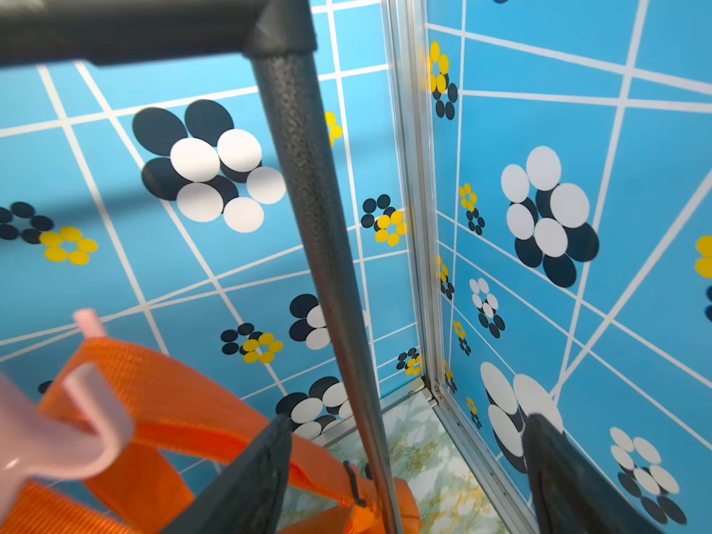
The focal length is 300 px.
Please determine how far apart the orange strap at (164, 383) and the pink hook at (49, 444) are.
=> About 0.031 metres
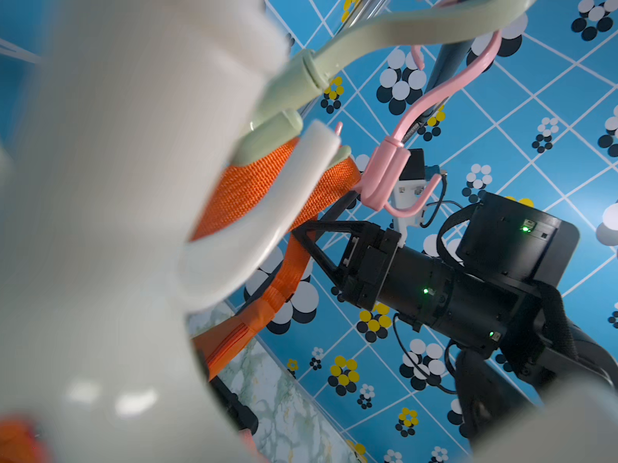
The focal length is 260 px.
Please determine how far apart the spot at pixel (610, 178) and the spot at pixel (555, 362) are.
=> About 0.460 metres
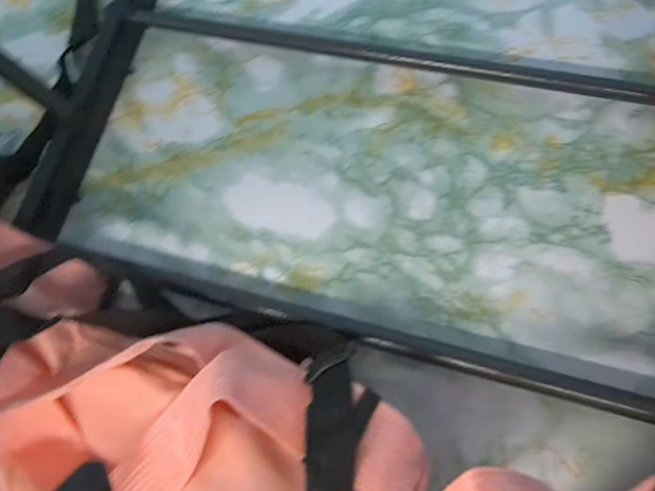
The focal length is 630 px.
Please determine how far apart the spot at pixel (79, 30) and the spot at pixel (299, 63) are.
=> About 0.198 metres
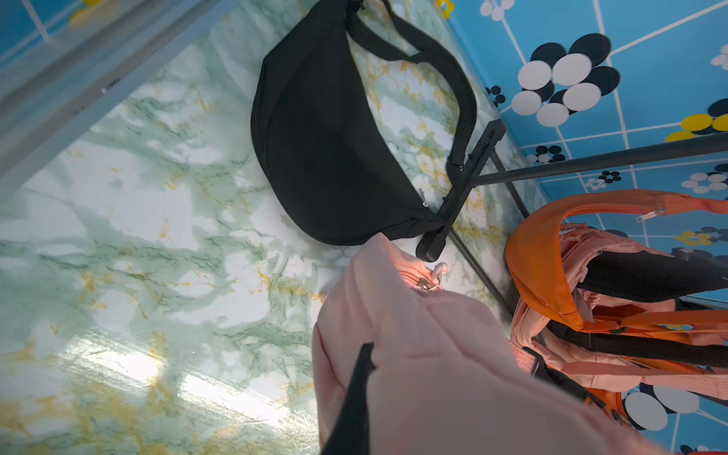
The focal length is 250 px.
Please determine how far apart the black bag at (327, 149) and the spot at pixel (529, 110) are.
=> About 0.455 metres
